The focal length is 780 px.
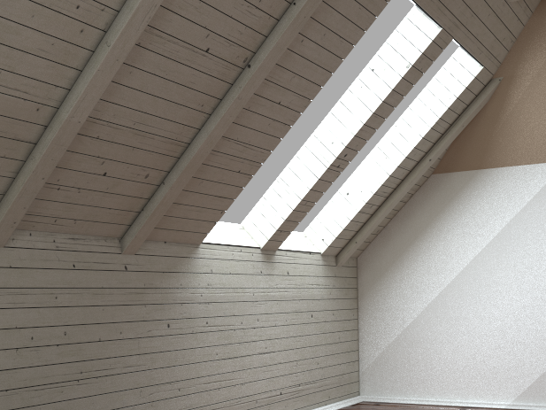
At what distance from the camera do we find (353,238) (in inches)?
170

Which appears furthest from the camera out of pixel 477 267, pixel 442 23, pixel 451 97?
pixel 477 267

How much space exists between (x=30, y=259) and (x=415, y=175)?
7.65 feet

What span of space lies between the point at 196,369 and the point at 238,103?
1.12 meters

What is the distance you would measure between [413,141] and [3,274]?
231cm

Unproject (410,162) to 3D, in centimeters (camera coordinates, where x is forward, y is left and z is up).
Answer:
(410, -71, 21)

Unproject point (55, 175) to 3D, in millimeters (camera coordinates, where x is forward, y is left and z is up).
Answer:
(2342, 644, 83)

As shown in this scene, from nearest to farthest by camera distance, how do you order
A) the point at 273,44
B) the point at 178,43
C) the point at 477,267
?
the point at 178,43, the point at 273,44, the point at 477,267

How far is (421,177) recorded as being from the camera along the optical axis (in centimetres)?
436

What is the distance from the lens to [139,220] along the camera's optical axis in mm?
2769

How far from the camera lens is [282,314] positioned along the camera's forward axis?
3.78 meters

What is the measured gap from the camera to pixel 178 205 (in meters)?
2.90

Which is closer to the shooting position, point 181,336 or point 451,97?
point 181,336

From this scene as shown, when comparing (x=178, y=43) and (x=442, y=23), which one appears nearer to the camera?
(x=178, y=43)

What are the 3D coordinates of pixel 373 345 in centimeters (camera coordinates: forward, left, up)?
(450, -59, -82)

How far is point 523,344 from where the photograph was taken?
4084 millimetres

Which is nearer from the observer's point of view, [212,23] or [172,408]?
[212,23]

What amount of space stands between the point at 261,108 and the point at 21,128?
0.95 meters

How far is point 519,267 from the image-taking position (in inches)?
163

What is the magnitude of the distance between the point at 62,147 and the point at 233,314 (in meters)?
1.40

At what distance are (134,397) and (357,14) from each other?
157 cm

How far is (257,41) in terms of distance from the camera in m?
2.55

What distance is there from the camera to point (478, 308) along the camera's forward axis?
4.23 m
